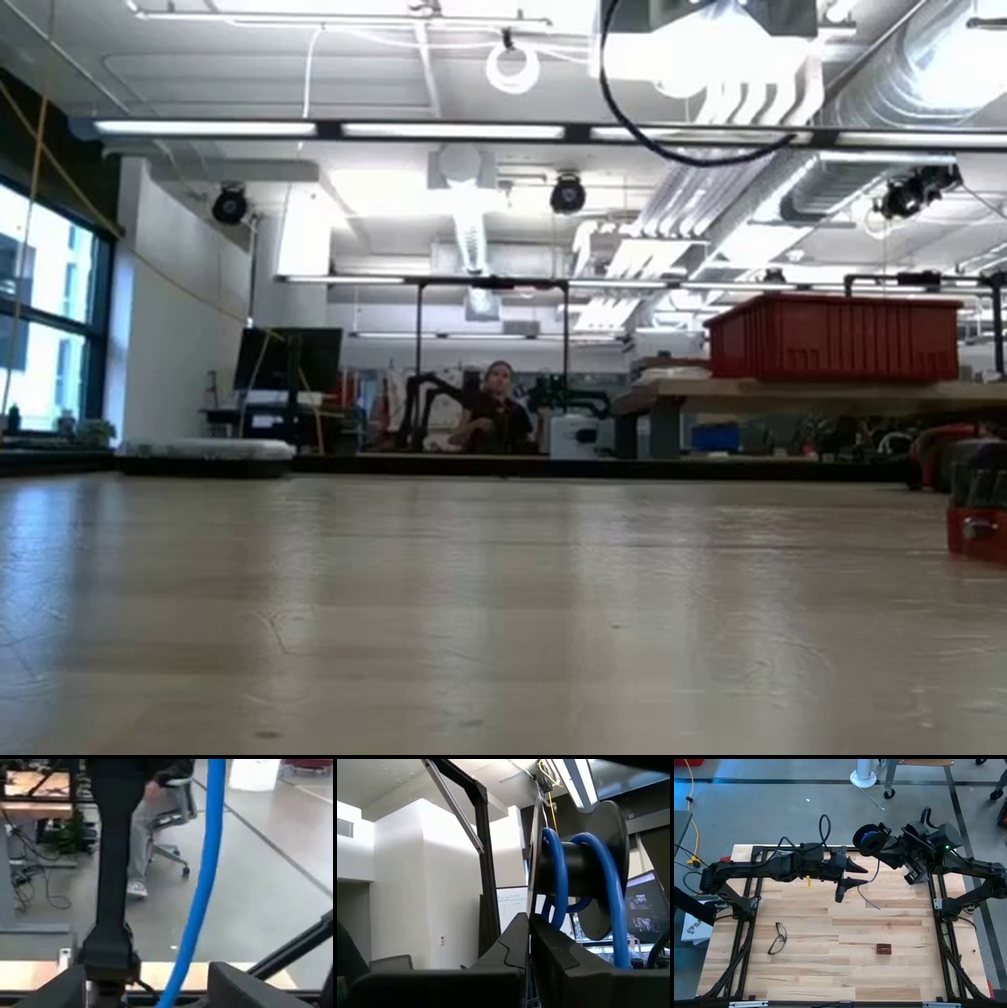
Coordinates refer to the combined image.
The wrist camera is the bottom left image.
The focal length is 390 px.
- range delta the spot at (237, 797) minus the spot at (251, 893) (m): 2.71
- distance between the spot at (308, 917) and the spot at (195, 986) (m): 2.17
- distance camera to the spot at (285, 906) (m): 2.80
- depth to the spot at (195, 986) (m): 0.69
